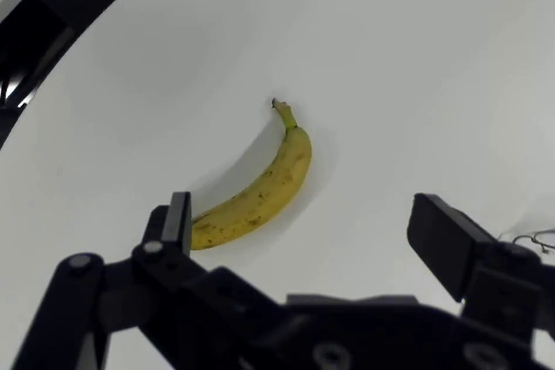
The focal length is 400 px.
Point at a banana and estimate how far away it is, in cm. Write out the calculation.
Location: (226, 222)
Edges: (219, 244), (298, 126)
Size in pixels = √((298 − 219)² + (244 − 126)²) = 142 px
Physical size ≈ 13.8 cm
Depth = focal length × physical size / size in pixels = 400 × 13.8 / 142 = 38.9 cm
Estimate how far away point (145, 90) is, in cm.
41.2
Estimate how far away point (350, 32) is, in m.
0.417
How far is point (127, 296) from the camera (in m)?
0.108
